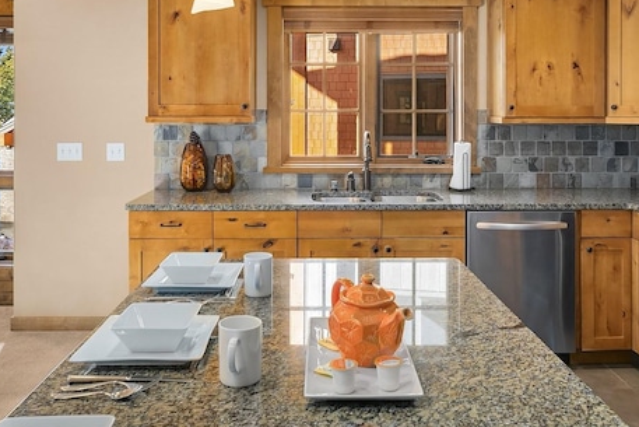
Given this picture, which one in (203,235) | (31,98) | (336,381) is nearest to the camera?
(336,381)

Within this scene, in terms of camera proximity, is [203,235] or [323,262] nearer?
[323,262]

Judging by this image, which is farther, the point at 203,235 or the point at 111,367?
the point at 203,235

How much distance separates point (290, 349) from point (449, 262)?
41.0 inches

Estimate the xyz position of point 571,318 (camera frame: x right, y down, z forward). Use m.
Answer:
(1.37, 0.57, 3.69)

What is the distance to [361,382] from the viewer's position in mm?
1235

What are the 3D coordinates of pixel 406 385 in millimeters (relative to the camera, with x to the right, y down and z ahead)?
(153, 304, 1209)

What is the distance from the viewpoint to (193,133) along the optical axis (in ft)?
14.1

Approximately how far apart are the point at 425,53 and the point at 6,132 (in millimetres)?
3160

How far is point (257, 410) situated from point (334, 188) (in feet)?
10.5

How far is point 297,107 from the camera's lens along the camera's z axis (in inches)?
177

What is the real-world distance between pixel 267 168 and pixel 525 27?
5.82 ft

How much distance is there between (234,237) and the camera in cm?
372

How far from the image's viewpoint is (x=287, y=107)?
440 centimetres

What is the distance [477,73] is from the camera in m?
4.34

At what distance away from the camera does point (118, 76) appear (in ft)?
14.4

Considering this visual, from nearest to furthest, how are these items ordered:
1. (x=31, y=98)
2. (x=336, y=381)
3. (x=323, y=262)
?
(x=336, y=381) → (x=323, y=262) → (x=31, y=98)

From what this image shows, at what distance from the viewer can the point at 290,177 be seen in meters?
4.43

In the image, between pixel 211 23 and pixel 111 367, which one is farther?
pixel 211 23

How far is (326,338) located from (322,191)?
288cm

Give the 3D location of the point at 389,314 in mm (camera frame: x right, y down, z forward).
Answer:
(134, 193, 1312)

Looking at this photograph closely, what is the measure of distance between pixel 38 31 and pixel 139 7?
66 centimetres

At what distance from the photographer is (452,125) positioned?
4485 millimetres
